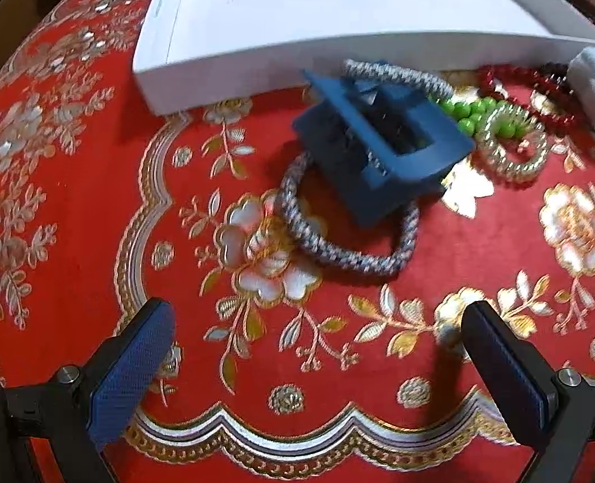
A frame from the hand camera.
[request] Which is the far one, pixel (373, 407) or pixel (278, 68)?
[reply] pixel (278, 68)
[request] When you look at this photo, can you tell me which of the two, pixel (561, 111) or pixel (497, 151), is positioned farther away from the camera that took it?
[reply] pixel (561, 111)
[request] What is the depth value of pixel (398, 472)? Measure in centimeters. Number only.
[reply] 9.6
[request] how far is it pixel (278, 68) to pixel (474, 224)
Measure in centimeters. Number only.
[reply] 12.1
